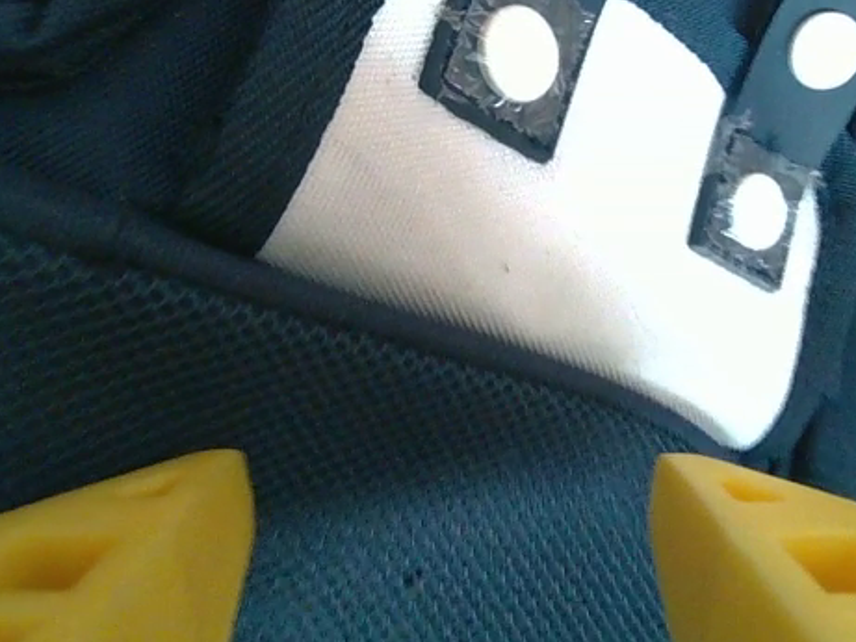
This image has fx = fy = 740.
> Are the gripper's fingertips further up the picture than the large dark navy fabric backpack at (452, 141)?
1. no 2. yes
1. no
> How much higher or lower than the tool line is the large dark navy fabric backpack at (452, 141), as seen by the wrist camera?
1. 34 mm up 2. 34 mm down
1. 34 mm up
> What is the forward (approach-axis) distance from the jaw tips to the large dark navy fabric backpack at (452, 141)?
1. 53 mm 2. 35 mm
2. 35 mm
